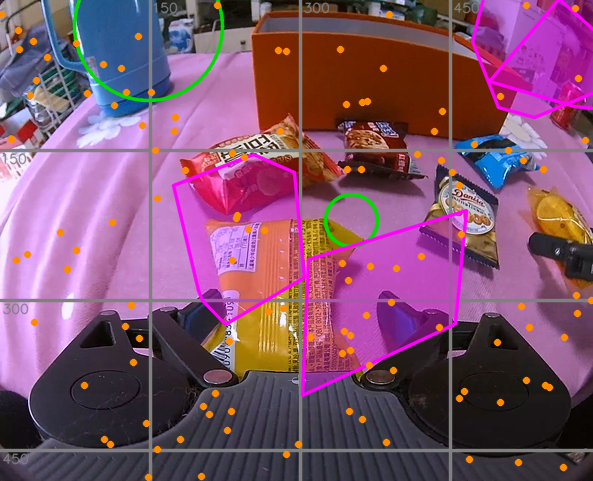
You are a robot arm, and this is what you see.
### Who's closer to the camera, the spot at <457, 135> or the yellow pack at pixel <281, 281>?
The yellow pack at pixel <281, 281>

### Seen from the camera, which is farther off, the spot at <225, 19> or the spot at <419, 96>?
The spot at <225, 19>

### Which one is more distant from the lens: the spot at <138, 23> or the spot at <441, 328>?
The spot at <138, 23>

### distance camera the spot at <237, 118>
28.2 cm

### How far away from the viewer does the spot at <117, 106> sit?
29.4 cm

